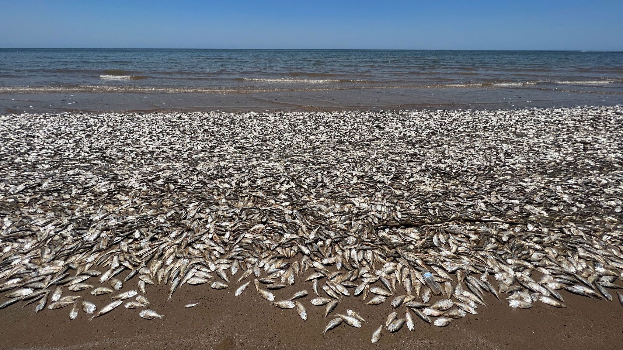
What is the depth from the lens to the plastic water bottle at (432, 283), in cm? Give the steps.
Opposite edges: (422, 269), (440, 294)
Real span across the view ≈ 46.6 cm
Span in the image = √((440 − 422)² + (294 − 269)²) = 31 px
Focal length ≈ 300 px
Depth = focal length × real span / span in the image = 300 × 46.6 / 31 = 451.0 cm
